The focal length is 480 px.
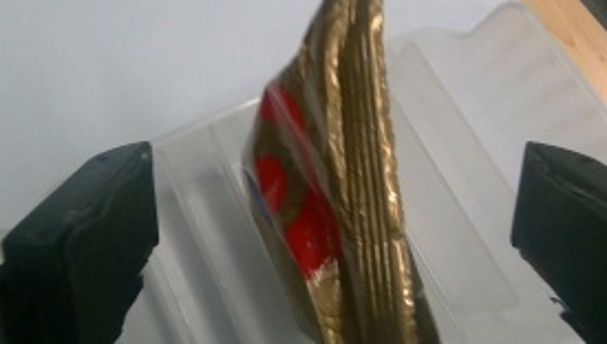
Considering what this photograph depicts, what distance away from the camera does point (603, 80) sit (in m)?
0.331

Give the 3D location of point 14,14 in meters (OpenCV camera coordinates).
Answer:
(-0.172, -0.094, 0.275)

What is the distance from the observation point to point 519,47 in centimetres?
21.1

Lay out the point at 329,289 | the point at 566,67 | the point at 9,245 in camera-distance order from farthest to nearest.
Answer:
the point at 566,67, the point at 329,289, the point at 9,245

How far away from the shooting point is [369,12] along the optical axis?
0.256 ft

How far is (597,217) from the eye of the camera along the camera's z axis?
0.248ft

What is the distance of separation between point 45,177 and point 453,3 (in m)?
0.269

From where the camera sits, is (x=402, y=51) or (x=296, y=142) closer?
(x=296, y=142)

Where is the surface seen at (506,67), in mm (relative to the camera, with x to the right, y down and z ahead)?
(95, -49, 223)

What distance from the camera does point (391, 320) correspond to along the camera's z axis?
0.074m

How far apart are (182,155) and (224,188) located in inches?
1.16

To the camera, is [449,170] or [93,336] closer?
[93,336]

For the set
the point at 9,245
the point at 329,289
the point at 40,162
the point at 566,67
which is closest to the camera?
the point at 9,245

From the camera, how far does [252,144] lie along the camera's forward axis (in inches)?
4.46

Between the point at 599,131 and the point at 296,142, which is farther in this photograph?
the point at 599,131

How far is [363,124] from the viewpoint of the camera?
3.00 inches

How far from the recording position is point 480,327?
0.249 metres

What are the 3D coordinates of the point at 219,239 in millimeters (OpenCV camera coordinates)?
(-44, 35, 252)

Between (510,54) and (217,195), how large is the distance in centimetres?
16.1

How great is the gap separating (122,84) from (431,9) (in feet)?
0.652

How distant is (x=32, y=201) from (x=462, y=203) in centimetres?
22.6

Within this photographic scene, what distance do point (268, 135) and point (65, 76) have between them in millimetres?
211

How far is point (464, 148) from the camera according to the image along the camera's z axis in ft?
0.845
